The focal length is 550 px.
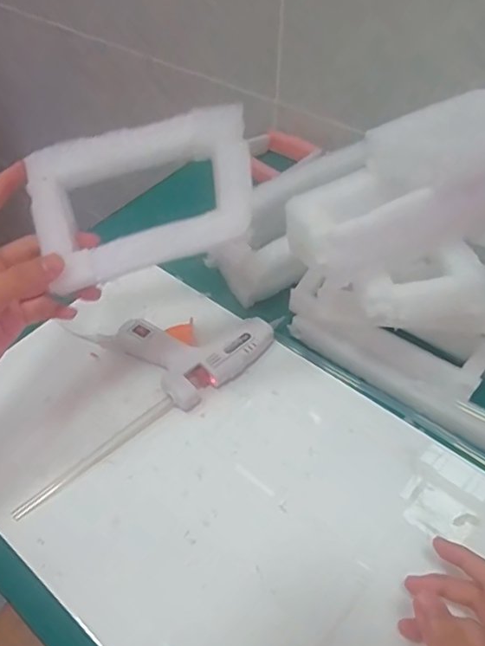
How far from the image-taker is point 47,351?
0.538 meters

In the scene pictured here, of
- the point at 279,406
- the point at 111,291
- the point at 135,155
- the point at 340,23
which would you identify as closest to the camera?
the point at 135,155

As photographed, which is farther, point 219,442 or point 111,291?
point 111,291

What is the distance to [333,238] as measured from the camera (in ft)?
1.292

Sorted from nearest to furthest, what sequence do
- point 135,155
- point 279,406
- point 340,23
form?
point 135,155
point 279,406
point 340,23

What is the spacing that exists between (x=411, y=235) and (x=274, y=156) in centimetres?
41.6

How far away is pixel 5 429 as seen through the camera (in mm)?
481

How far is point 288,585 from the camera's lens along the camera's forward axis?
39.6cm

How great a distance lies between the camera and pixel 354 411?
500 mm

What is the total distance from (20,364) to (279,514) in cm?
29.0

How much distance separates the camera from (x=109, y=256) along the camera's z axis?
371mm

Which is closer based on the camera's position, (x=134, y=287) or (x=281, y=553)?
(x=281, y=553)

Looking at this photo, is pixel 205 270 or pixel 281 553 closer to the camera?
pixel 281 553

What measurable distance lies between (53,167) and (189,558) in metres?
0.302

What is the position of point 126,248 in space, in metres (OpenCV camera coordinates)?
(-0.080, -0.050, 0.374)

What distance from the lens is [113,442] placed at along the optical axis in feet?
1.522

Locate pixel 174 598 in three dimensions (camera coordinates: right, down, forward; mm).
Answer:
(-51, 205, 391)

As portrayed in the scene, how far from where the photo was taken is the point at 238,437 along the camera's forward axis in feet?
1.567

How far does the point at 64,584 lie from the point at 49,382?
193 mm

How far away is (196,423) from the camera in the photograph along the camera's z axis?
48.4cm

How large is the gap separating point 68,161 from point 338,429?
0.307 m

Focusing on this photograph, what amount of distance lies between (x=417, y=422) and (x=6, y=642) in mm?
465

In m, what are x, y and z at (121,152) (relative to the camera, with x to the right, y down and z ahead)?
(-0.085, -0.118, 0.390)
